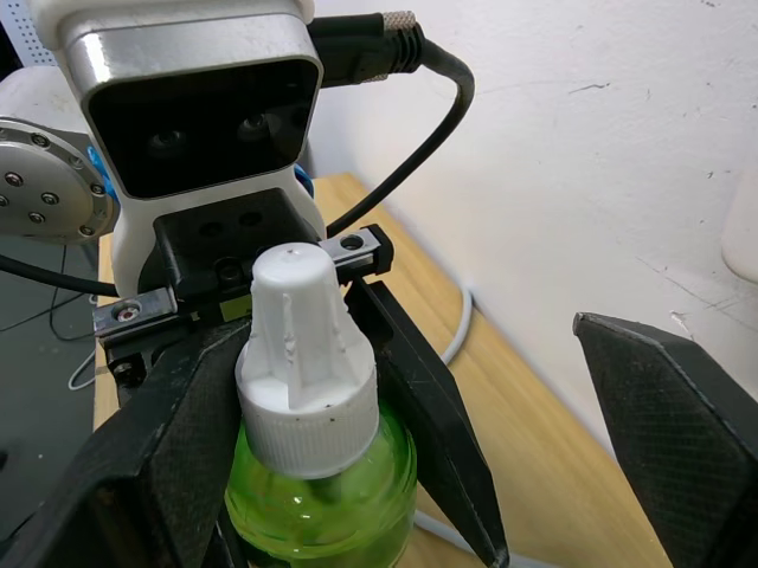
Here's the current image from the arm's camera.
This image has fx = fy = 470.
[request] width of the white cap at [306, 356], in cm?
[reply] 2.6 cm
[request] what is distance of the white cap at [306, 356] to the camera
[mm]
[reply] 84 mm
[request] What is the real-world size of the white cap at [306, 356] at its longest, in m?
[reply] 0.045 m
